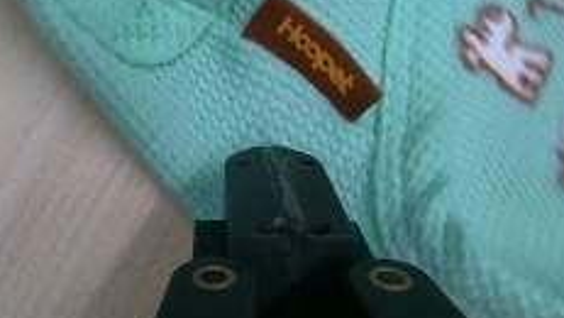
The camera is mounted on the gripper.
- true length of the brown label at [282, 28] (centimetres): 2.7
